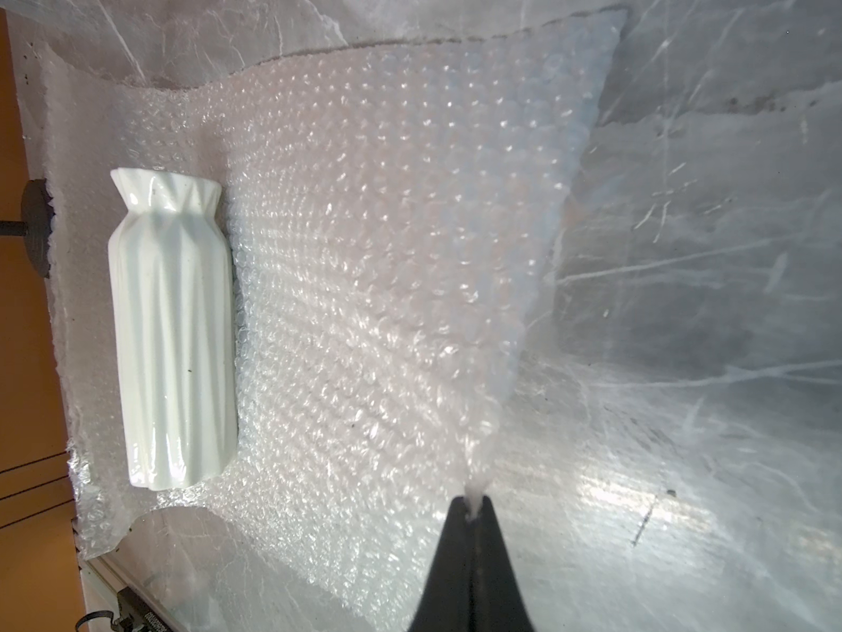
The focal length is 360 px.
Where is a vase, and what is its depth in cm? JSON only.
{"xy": [168, 251], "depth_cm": 20.9}
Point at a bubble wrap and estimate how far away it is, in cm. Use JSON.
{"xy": [392, 163], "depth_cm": 15.6}
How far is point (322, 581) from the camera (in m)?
0.23
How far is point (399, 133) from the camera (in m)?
0.15
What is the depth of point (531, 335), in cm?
14.4
